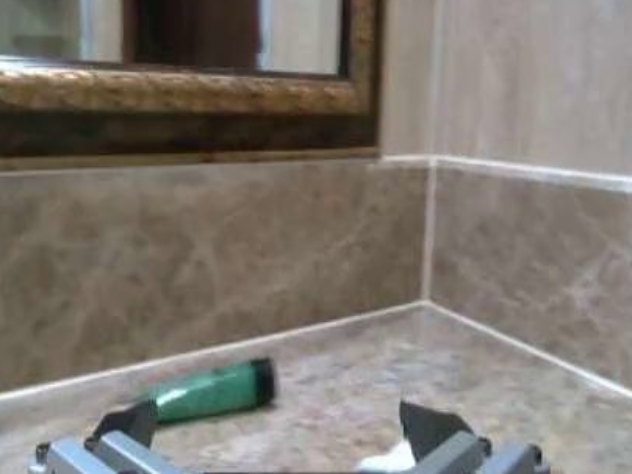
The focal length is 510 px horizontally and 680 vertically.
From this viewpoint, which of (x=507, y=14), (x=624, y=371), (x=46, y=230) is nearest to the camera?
(x=46, y=230)

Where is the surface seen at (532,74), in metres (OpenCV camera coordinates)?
(0.195, -0.111, 0.495)

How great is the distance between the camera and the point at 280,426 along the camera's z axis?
1.143 feet

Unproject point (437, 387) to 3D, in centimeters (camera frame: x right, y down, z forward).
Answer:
(9.4, 8.9, 41.7)

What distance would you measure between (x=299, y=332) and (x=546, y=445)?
8.62 inches

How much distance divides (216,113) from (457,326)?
11.49 inches

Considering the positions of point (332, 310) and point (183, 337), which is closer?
point (183, 337)

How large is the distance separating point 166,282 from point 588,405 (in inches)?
13.13

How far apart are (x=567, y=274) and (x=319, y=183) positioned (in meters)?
0.220

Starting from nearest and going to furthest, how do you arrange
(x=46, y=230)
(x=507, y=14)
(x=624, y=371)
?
1. (x=46, y=230)
2. (x=624, y=371)
3. (x=507, y=14)

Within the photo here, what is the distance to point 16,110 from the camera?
324 mm

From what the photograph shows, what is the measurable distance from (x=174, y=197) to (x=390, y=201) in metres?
0.236

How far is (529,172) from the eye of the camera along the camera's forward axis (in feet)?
1.614

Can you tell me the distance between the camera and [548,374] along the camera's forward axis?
1.466 ft

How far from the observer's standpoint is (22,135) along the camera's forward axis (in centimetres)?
33.6

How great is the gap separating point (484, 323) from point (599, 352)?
0.109 meters

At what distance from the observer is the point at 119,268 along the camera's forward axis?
1.277ft

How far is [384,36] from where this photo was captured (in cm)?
52.9

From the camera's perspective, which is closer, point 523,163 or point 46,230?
point 46,230

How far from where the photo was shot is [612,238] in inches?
16.96

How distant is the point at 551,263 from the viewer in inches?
18.55

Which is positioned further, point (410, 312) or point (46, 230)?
point (410, 312)

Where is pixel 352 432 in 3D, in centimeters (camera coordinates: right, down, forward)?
(2.4, 9.9, 34.9)
